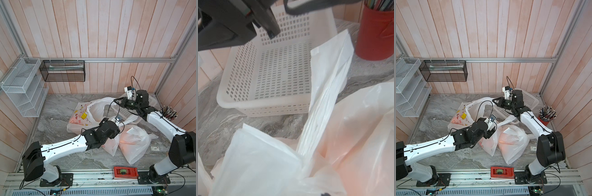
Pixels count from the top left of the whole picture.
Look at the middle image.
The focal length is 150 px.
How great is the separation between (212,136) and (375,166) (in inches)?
14.05

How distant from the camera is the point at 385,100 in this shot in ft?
0.738

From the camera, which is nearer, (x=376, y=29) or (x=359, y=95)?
(x=359, y=95)

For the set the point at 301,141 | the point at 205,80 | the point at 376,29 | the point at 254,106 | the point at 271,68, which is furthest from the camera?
the point at 205,80

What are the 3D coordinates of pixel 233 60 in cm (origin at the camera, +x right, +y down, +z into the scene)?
(-16.2, -9.1, 38.0)

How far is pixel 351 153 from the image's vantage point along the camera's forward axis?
0.727 feet

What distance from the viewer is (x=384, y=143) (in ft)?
0.680

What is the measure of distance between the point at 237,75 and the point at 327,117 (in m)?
0.283

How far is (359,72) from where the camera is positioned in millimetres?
430

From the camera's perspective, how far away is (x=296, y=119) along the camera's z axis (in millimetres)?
367

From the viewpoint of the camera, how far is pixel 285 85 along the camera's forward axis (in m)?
0.429

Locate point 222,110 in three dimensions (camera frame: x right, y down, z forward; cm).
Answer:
(-21.8, 3.4, 41.6)

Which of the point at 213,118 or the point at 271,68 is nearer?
the point at 213,118

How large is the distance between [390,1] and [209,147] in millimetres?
487

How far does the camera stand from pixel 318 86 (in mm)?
181

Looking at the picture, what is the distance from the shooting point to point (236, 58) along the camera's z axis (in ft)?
1.275

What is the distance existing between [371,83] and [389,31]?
0.104 meters
